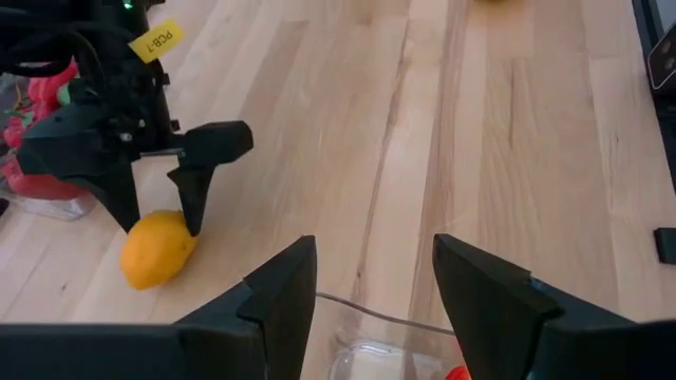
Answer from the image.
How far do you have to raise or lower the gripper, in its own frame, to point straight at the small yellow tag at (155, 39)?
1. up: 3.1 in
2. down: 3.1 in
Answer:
1
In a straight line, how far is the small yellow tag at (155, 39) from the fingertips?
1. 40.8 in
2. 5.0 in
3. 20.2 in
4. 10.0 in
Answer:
4
